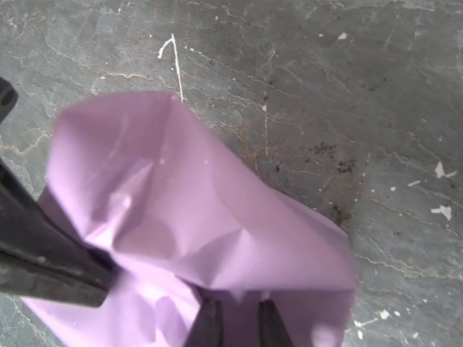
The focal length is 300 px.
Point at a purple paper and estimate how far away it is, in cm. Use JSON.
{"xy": [245, 263], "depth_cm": 8.9}
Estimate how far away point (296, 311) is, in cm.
9.1
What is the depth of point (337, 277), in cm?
9.1
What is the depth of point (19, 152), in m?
0.333
